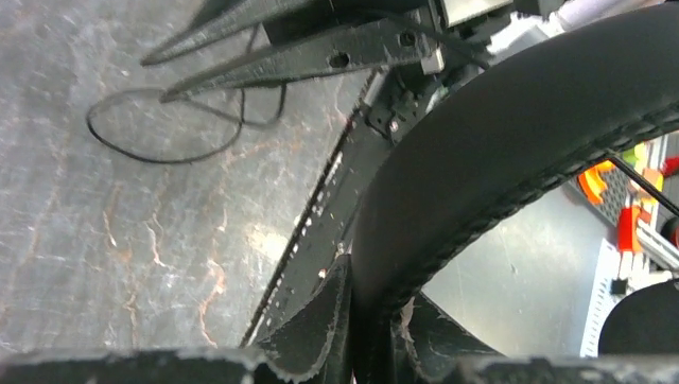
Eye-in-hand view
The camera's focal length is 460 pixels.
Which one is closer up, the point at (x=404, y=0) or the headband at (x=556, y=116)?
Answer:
That's the headband at (x=556, y=116).
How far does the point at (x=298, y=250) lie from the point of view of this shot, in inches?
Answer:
20.0 in, roughly.
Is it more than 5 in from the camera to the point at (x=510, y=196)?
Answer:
Nope.
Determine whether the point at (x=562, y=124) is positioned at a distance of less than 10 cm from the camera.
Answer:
Yep.
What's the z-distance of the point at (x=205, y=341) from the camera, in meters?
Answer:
0.454 m or so.
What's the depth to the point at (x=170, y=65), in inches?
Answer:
19.4 in from the camera.
